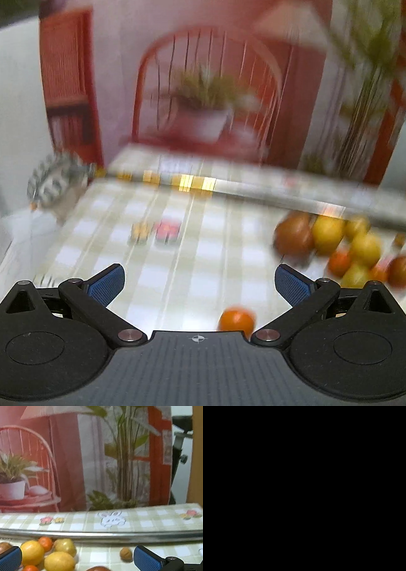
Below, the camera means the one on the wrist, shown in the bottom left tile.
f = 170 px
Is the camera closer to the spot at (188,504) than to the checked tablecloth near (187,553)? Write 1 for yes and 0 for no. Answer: 0
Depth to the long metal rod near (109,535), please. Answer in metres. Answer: 0.395 m.
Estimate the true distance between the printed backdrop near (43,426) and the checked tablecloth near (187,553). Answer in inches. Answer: 25.4 in.
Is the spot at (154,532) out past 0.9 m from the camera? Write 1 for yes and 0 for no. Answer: 0
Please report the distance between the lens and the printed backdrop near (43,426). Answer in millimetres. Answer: 632 mm.
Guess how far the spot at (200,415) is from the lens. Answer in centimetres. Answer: 47.5 cm.
